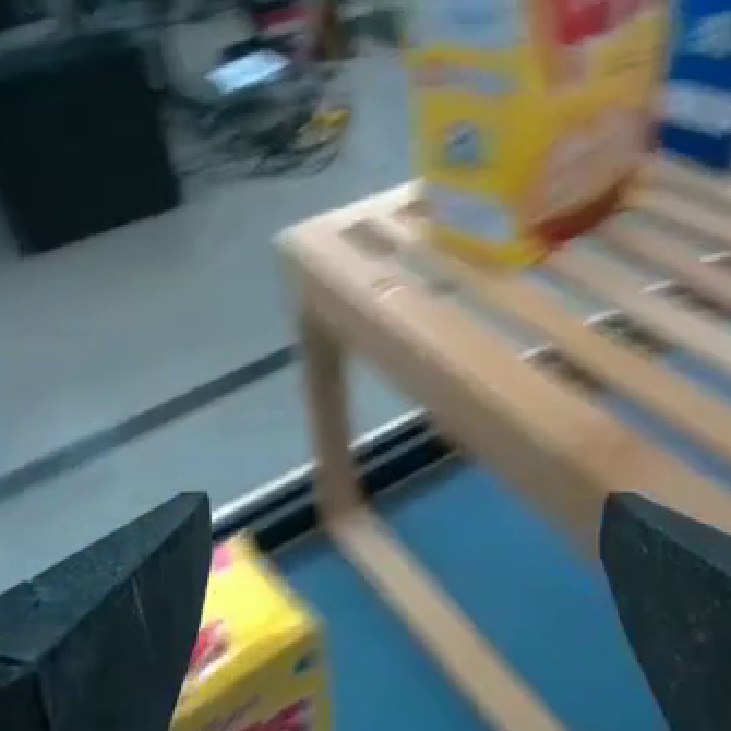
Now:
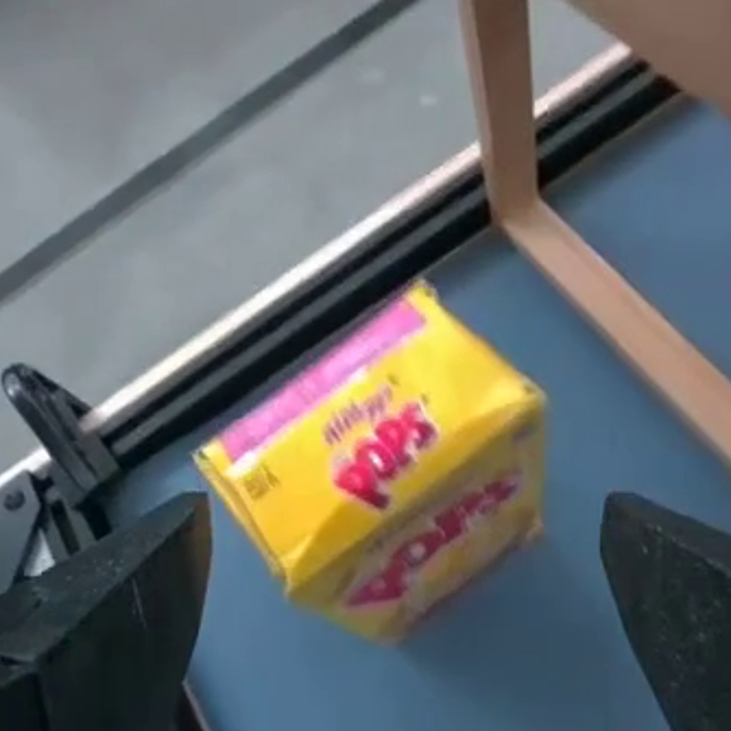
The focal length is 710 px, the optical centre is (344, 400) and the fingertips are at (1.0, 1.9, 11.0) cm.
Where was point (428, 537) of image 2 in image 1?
out of view
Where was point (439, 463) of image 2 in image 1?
[230, 674]
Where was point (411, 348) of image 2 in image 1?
[218, 580]
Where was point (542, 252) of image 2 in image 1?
[361, 545]
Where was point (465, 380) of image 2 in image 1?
[260, 607]
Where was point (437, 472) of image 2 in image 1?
[228, 682]
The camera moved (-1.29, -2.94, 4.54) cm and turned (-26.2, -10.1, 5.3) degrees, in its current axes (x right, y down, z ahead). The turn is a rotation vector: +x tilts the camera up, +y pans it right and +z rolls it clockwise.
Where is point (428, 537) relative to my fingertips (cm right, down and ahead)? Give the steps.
Same point in image 1: out of view, so can't triangulate
Estimated depth ≈ 17.8 cm
Right of the camera = (x - centre x) × depth / focal length = (428 - 344) × 17.8 / 710 = 2.1 cm
Down from the camera = (y - centre y) × depth / focal length = (537 - 400) × 17.8 / 710 = 3.4 cm
From the fingertips = (right, down, depth) - fingertips = (2.1, 3.4, 17.8) - (1.0, 1.9, 11.0) = (1.1, 1.5, 6.8) cm
Between the fingers? no
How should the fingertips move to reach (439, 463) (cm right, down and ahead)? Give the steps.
Same point in image 1: (230, 674)
Lens distortion: small
Corrected for the turn = (230, 674) rotated by (26.2, 10.1, -5.3) degrees = (371, 338)
Parallax in y = 338 - 463 = -125 px
Pixels from centre = 338 - 400 = -62 px
Depth = (focal length × move down - pixels from centre × move ahead) / parallax = (710 × (-2.94) - (-62) × 4.54) / (-125) = (-2087.4 - (-281.48)) / (-125) = -1805.92 / (-125) = 14.4 cm
Right of the camera = (x - centre x) × depth / focal length = (439 - 344) × 14.4 / 710 = 1.9 cm
Down from the camera = (y - centre y) × depth / focal length = (463 - 400) × 14.4 / 710 = 1.3 cm
From the fingertips = (right, down, depth) - fingertips = (1.9, 1.3, 14.4) - (1.0, 1.9, 11.0) = (0.9, -0.6, 3.4) cm
Between the fingers? no
